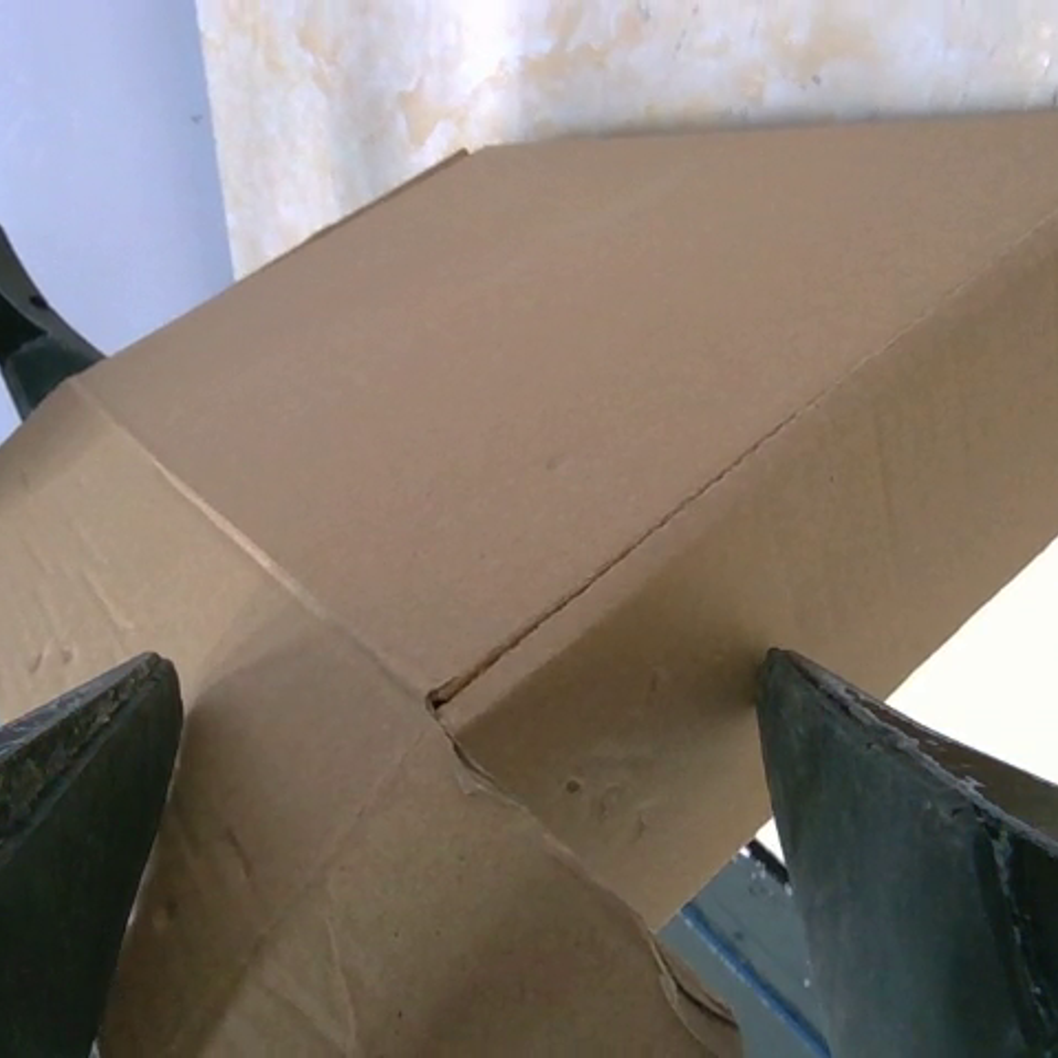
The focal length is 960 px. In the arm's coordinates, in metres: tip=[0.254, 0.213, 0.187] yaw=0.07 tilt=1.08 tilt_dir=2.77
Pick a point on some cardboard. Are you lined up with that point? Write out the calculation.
Cardboard: pixel (673, 402)
Going straight down, the gripper lands at: (464, 666)
Offset right in the picture ≈ 0.001 m
Offset up in the picture ≈ 0.037 m
Picture right, in the arm's axes = (cos(yaw), sin(yaw)) = (cos(0.07), sin(0.07)) = (0.998, 0.070)
Picture up, in the arm's axes = (-sin(yaw), cos(yaw)) = (-0.070, 0.998)
Move = offset right * picture right + offset up * picture up = 0.001 * (0.998, 0.070) + 0.037 * (-0.070, 0.998) = (-0.002, 0.037) m
New position = tip + move = (0.254, 0.213) + (-0.002, 0.037) = (0.252, 0.250) m
Length of the move = sqrt((-0.002)^2 + 0.037^2) = 0.037 m
Lined up (within 0.02 m)? 0.037 >= 0.02, so no
